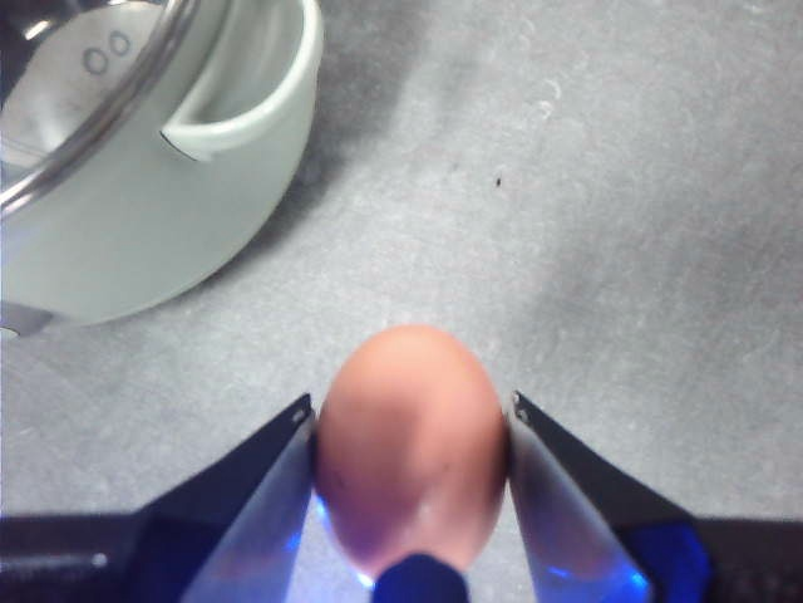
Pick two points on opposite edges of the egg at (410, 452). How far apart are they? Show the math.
Real size ≈ 4.0 cm
Endpoints: (316, 452), (507, 452)
Size in pixels = 507 - 316 = 191 px
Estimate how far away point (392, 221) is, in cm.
30.0
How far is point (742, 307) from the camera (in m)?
0.27
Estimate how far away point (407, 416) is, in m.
0.11
